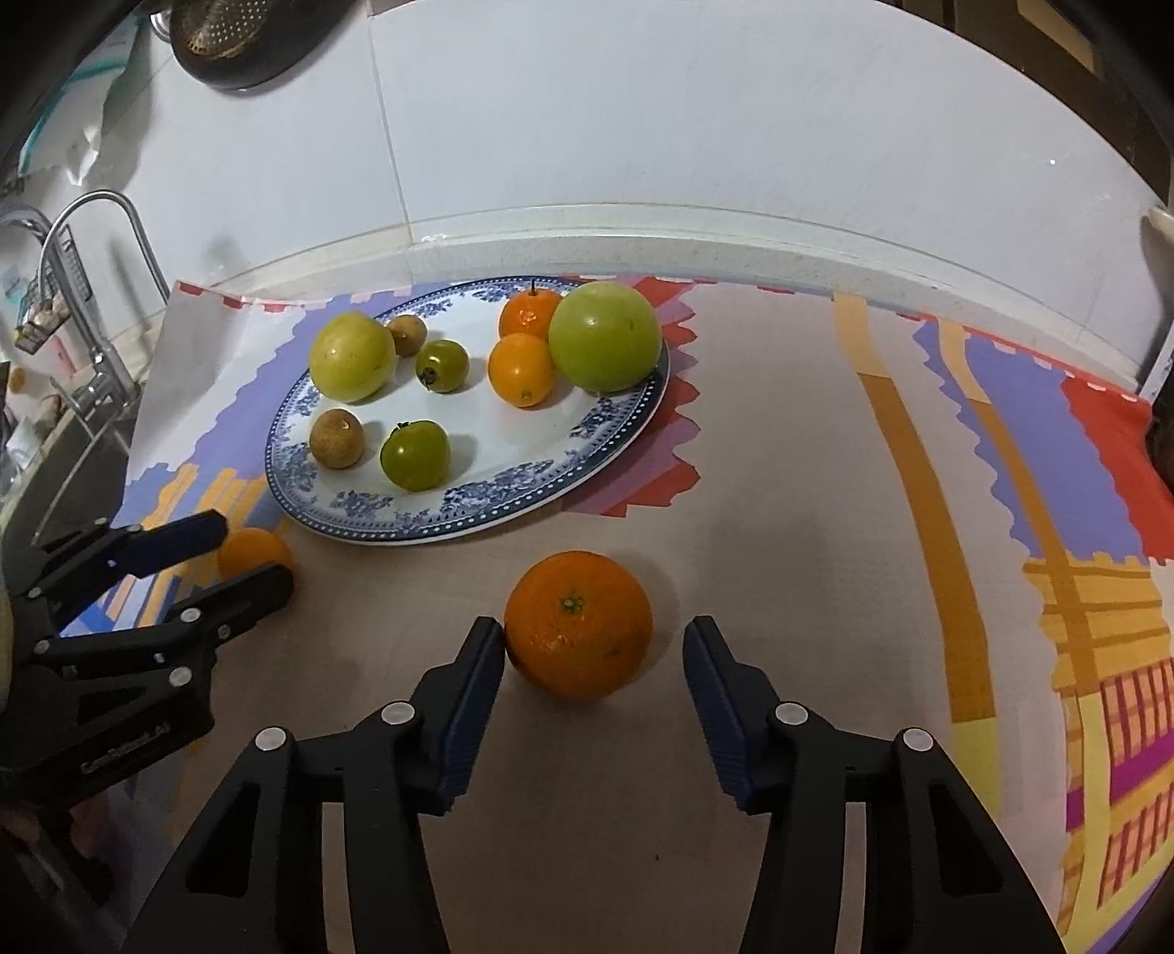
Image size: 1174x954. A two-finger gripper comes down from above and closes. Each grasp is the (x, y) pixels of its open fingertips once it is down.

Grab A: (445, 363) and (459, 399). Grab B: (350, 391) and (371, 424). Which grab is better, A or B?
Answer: A

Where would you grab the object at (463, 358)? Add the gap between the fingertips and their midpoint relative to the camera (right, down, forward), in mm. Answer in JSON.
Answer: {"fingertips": [[397, 425], [491, 347]], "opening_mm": 72, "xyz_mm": [-76, -63, 220]}

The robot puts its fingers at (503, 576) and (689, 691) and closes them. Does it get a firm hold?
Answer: Yes

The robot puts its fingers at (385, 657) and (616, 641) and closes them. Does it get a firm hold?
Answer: No

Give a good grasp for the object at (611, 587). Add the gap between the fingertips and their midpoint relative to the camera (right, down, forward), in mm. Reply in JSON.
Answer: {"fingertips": [[484, 661], [677, 619]], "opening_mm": 60, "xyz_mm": [-4, 41, 130]}

